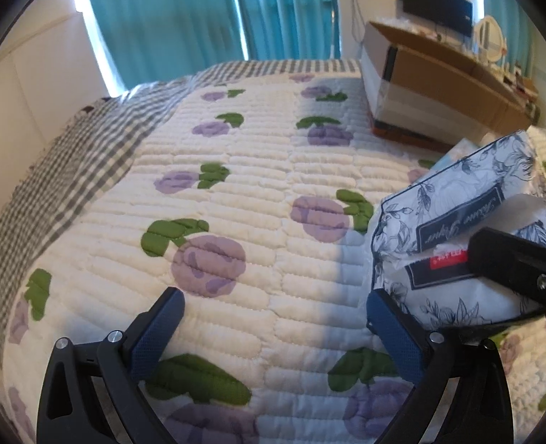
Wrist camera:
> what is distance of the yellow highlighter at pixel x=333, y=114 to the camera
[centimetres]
I can't spot any yellow highlighter.
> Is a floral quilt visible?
Yes
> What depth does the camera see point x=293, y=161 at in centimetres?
Maybe 20.4 cm.
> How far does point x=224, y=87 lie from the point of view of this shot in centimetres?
That's 33.1 cm.
